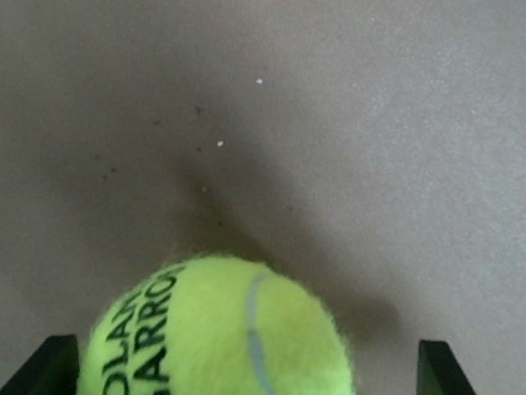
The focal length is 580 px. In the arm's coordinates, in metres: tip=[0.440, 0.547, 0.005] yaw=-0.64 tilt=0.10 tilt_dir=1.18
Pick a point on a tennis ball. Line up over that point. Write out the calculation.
Tennis ball: pixel (216, 377)
Going straight down, the gripper lands at: (254, 354)
Offset right in the image ≈ -0.003 m
Offset up in the image ≈ 0.016 m, after correcting for the viewing angle (in raw pixels, the point is below the landing spot)
Image right, in the arm's axes = (cos(yaw), sin(yaw)) = (cos(-0.64), sin(-0.64)) = (0.802, -0.597)
Image up, in the arm's axes = (-sin(yaw), cos(yaw)) = (0.597, 0.802)
Move = offset right × image right + offset up × image up = -0.003 × (0.802, -0.597) + 0.016 × (0.597, 0.802) = (0.007, 0.015) m
Goal = tip + move = (0.440, 0.547) + (0.007, 0.015) = (0.447, 0.562) m
Distance to move = √(0.007² + 0.015²) = 0.017 m
Lined up to begin with (within 0.02 m)? 0.017 < 0.02, so yes
